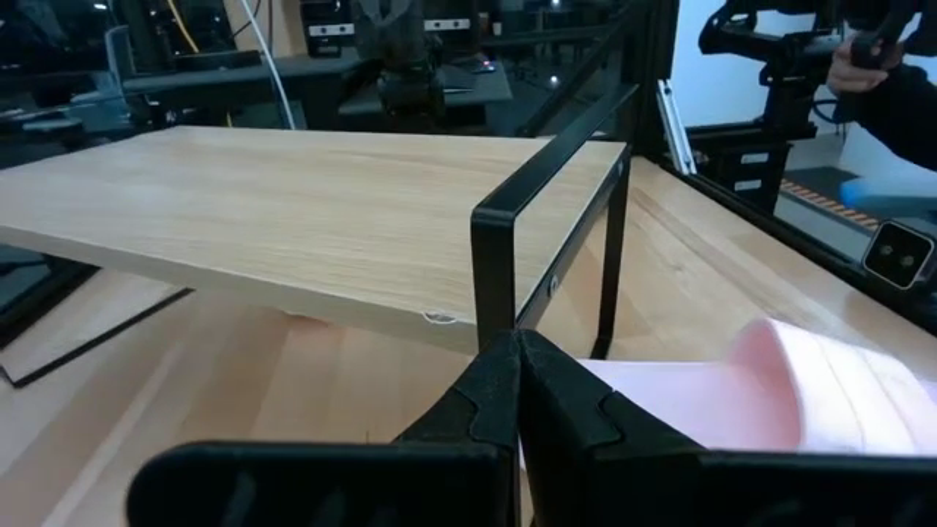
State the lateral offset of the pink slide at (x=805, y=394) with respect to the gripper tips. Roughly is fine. The side offset from the fingertips to the pink slide at (x=805, y=394) works out to 5 inches right.
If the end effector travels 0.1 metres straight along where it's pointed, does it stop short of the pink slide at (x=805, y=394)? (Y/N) N
